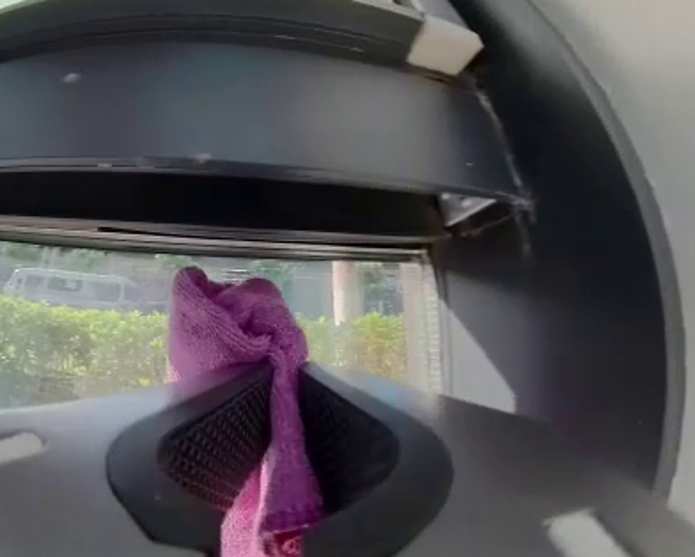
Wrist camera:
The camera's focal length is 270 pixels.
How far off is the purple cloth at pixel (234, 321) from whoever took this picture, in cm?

10.3

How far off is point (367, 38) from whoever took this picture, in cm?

9.6

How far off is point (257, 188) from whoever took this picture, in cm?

12.8

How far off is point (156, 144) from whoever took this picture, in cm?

6.2

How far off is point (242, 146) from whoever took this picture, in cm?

7.2

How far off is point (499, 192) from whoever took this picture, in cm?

11.0

